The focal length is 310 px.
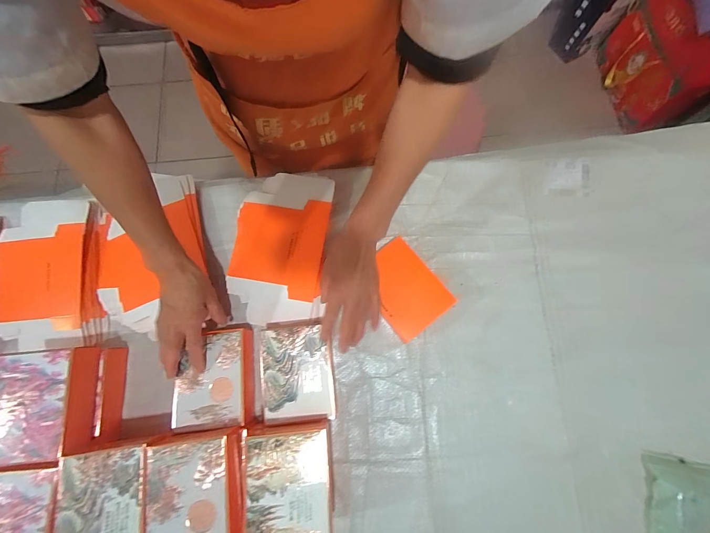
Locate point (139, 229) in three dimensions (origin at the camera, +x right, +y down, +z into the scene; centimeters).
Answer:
(-25.7, -4.4, 37.1)

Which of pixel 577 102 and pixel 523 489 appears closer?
pixel 523 489

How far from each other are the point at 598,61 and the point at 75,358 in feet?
6.800

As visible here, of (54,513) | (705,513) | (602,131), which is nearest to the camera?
(54,513)

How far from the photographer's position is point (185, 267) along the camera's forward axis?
0.405m

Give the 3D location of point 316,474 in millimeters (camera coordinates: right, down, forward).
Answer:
(-45, 245, 366)

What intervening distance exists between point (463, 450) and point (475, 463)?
24mm

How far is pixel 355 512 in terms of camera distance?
1.422 feet

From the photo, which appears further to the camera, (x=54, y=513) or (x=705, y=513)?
(x=705, y=513)

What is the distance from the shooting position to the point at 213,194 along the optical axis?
55.4 centimetres

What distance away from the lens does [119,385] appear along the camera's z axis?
465 mm

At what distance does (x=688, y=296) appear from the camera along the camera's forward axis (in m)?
0.522

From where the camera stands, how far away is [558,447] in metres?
0.454

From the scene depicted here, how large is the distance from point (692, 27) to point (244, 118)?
1.533 meters

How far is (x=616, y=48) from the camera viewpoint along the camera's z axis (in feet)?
4.333

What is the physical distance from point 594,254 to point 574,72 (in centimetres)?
145.2

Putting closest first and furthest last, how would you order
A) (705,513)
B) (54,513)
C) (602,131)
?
(54,513), (705,513), (602,131)

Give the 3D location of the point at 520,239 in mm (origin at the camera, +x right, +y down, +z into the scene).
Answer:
(279, -46, 524)

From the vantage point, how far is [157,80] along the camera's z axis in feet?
4.804

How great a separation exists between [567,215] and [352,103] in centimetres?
41.8

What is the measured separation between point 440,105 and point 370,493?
49.5cm

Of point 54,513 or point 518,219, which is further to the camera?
point 518,219

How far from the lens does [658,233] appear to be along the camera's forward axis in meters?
0.550
